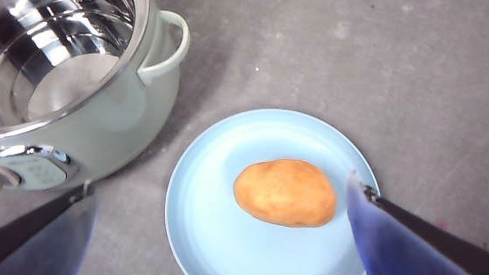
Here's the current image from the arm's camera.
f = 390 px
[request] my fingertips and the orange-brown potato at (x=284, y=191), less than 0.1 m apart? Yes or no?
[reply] No.
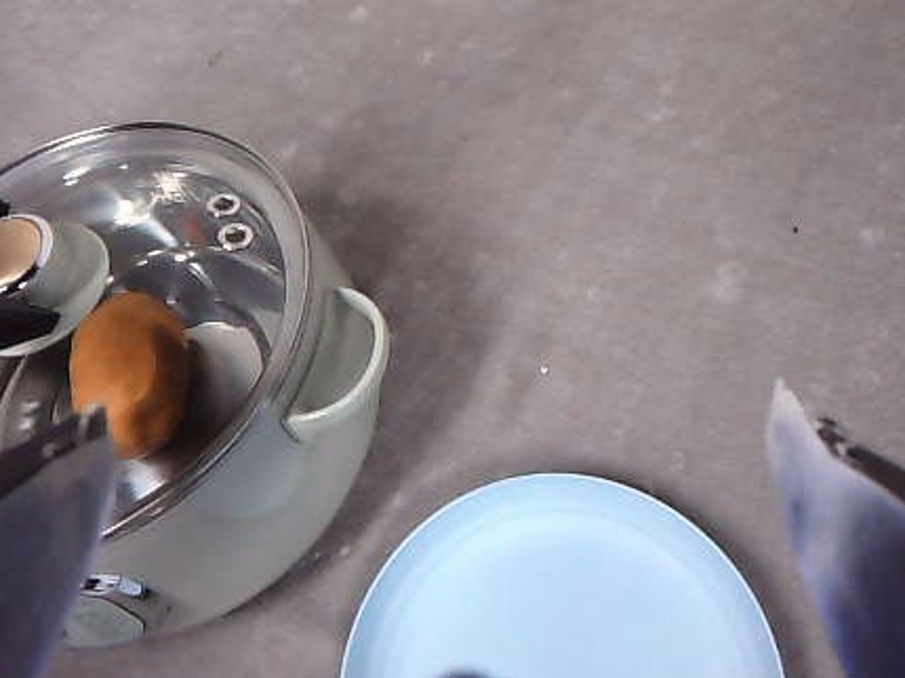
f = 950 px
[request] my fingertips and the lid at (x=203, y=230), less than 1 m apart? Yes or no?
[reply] Yes.
